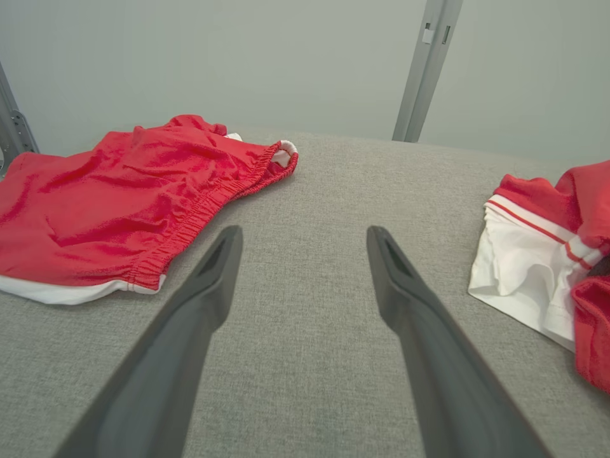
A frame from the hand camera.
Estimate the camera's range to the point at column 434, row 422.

6.2 centimetres

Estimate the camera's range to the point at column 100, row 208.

24.8 centimetres

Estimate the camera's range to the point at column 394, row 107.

72.3 centimetres

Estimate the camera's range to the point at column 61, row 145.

80.0 centimetres

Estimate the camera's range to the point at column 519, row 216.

28.9 centimetres

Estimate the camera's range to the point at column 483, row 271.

22.4 centimetres

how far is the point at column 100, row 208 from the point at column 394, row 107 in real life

66.5 centimetres

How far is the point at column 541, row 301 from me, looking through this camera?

21.9 centimetres

